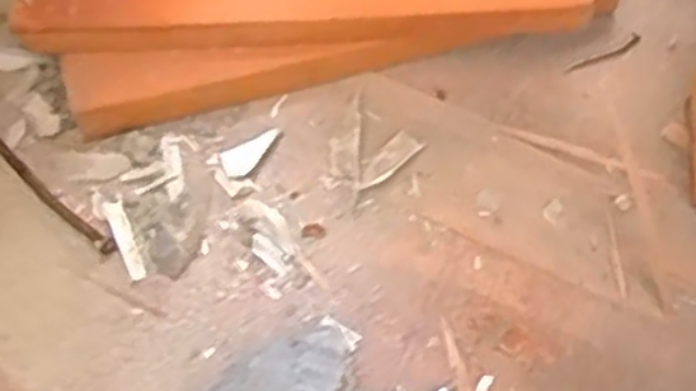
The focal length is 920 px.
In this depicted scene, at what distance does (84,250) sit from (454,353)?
14.9 cm

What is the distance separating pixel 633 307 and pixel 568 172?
0.061m

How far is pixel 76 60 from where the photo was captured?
372 mm

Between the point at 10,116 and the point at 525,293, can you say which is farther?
the point at 10,116

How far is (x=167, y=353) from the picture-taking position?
1.134 feet

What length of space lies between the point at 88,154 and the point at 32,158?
2.2cm

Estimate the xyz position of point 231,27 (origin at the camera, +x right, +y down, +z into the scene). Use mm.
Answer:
(-45, -66, 365)

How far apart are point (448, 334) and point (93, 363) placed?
13.1 cm

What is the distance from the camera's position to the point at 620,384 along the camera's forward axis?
0.333 m

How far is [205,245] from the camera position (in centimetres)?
36.2

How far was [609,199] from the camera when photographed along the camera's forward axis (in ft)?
1.180

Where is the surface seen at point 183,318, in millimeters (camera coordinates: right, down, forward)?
(-62, 46, 351)

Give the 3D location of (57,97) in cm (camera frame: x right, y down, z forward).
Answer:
(-11.6, -3.9, 38.1)

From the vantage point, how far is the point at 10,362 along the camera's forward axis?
345 mm

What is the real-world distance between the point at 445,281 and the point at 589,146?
0.274ft

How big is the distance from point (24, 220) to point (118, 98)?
2.37 inches

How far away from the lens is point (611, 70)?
0.384 meters

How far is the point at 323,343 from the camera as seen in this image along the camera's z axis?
328 mm

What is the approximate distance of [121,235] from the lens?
1.197ft

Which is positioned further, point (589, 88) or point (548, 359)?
point (589, 88)
